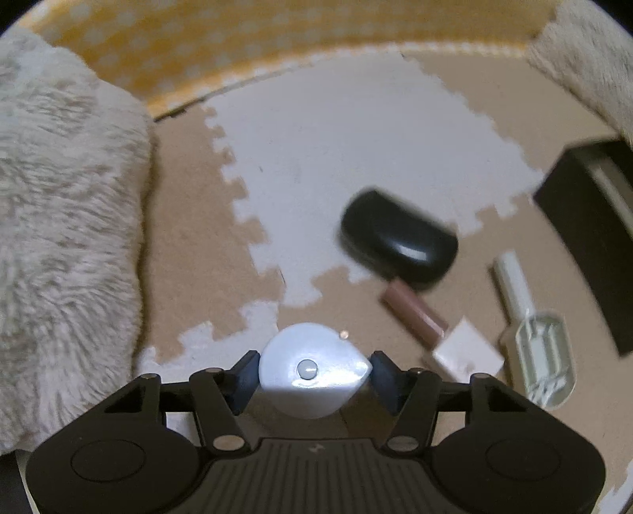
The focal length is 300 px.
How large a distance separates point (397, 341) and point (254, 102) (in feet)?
0.949

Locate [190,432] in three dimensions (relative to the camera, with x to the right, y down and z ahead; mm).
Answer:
(-77, 89, 157)

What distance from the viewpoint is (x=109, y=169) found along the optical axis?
0.151 meters

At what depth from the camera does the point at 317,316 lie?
0.184 m

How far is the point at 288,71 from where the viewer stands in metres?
0.304

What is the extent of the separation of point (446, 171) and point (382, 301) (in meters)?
0.136

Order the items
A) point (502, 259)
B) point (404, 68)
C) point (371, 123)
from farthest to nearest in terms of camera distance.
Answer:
point (404, 68) → point (371, 123) → point (502, 259)

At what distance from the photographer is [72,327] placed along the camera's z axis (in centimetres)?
11.9

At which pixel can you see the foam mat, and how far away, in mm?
(347, 130), 249 mm

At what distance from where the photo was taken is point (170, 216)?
22.4cm

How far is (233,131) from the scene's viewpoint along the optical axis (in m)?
0.260

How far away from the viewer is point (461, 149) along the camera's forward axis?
9.24 inches

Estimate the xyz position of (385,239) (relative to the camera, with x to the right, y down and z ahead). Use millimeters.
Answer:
(42, -29, 172)

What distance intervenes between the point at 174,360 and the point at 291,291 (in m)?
0.092

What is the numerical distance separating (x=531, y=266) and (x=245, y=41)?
1.236 ft

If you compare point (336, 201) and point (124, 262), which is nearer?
point (124, 262)

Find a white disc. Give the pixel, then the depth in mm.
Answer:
(312,370), 129 mm

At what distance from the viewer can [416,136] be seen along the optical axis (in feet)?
0.796

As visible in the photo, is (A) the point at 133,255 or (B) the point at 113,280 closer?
(B) the point at 113,280
